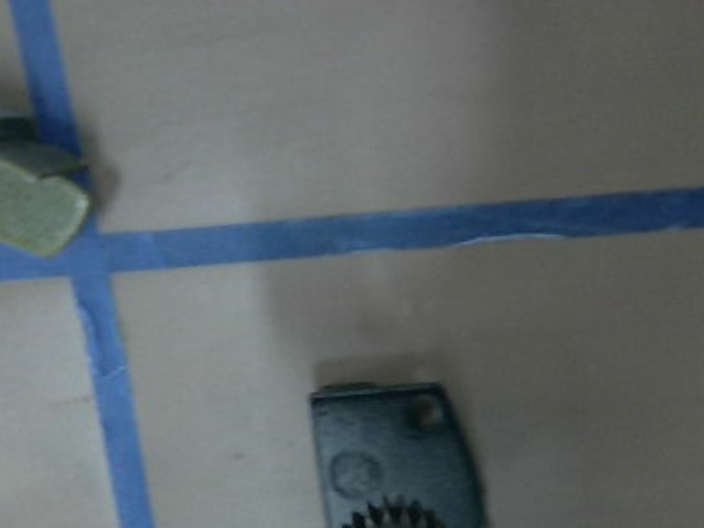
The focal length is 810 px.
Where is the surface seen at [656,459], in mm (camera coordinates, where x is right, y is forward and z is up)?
(79, 210, -51)

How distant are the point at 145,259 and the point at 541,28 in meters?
0.110

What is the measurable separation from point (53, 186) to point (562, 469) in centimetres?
14.5

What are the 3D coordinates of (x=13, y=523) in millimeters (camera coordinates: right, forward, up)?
(-96, 221, -73)

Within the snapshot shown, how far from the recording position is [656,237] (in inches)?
7.78

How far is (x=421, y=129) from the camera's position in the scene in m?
0.194

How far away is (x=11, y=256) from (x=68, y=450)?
0.181ft

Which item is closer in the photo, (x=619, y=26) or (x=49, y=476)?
(x=619, y=26)

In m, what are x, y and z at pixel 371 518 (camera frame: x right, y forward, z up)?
(0.004, 0.152, -0.049)

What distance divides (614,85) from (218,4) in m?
0.094

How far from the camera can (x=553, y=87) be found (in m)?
0.191

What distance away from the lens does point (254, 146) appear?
19.6 centimetres

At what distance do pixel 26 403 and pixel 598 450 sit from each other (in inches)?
6.00

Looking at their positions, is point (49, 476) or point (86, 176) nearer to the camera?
point (86, 176)

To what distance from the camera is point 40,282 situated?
206 mm

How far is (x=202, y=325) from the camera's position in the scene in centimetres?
20.7

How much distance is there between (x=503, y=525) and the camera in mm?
216

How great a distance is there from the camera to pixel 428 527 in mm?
155

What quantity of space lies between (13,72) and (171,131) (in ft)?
0.132

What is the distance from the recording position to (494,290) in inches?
7.95
